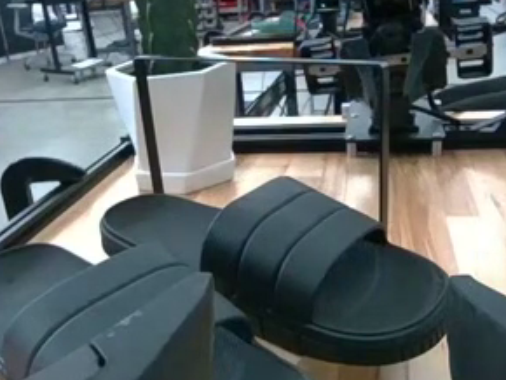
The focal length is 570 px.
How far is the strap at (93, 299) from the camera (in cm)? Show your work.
True size ≈ 8.6 cm
Edge pixels: (2, 354), (168, 254)
Size in the image = √((168 − 2)² + (354 − 254)²) = 194 px
Depth = focal length × true size / size in the image = 570 × 8.6 / 194 = 25.3 cm
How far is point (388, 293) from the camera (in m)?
0.306
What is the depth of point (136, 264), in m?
0.277
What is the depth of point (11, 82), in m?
5.743
